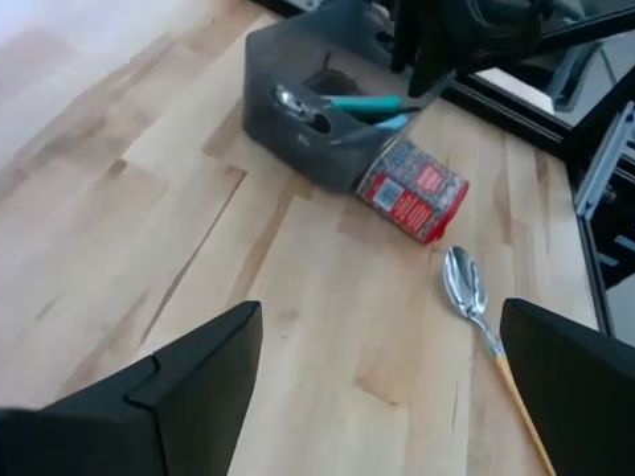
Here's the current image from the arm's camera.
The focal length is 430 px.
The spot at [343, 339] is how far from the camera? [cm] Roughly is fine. It's roughly 30 centimetres from the lens.
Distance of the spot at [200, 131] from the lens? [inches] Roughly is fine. It's roughly 15 inches from the lens.
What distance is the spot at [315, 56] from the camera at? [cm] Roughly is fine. Depth: 47 centimetres.
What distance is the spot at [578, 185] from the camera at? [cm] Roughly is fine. Around 54 centimetres.
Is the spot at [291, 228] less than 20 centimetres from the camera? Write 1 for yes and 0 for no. 0
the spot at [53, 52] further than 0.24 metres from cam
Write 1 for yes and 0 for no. 1
